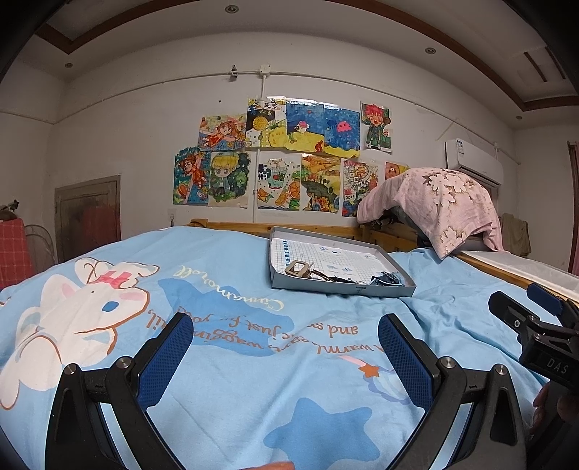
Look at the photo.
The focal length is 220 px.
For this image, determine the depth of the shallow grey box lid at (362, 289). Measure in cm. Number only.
44.5
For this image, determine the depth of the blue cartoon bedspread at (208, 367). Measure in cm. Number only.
18.6
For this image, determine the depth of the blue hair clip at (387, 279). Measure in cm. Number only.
48.2
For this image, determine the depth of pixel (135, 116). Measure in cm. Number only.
112.2
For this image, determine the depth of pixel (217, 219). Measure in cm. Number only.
134.8
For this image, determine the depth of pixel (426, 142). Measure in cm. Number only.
133.8
